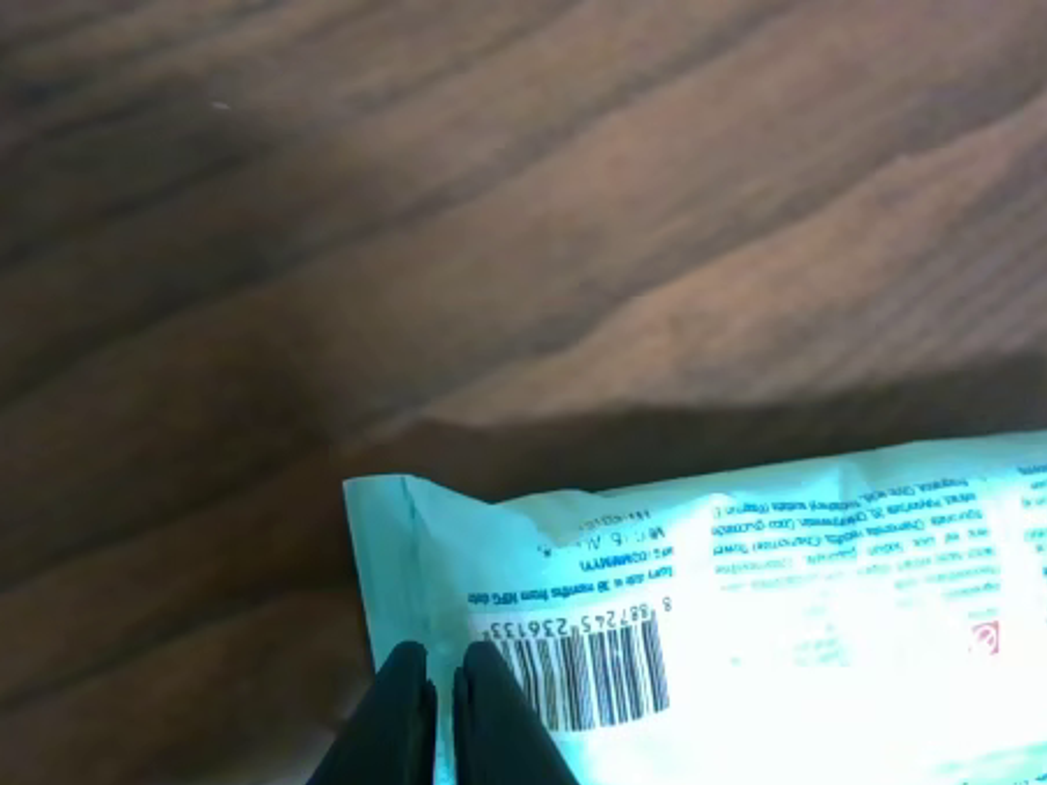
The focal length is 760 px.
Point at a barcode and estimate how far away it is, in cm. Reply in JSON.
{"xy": [594, 675], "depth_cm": 9.4}
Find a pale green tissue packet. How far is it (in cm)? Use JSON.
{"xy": [809, 633], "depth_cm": 9.6}
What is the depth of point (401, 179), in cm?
10.6
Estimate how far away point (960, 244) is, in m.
0.128
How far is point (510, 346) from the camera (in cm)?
10.9
